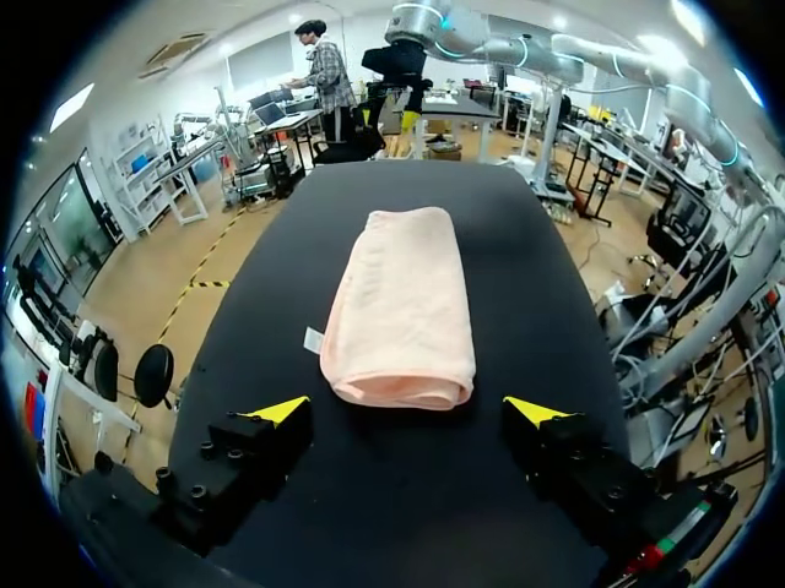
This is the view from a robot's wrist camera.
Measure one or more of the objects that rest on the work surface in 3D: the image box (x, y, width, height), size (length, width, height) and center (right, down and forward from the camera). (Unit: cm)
1. folded pink towel: [320, 207, 156, 203], [33.9, 18.3, 6.2], [1.0, -0.8, 37.1] cm

